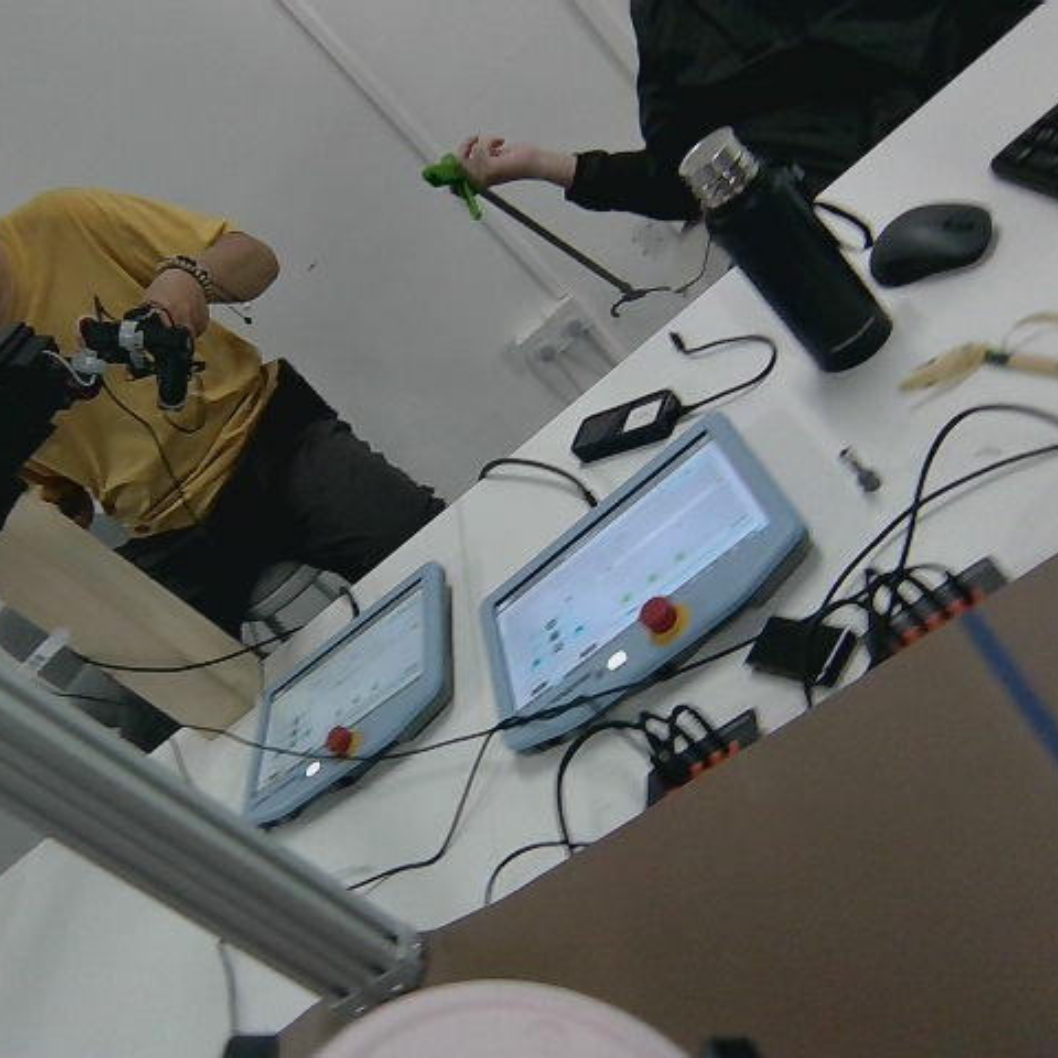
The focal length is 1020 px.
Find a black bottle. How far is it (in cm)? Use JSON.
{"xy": [759, 214], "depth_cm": 80.1}
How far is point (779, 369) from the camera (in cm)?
94.9
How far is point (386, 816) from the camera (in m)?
0.968
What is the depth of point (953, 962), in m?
0.419
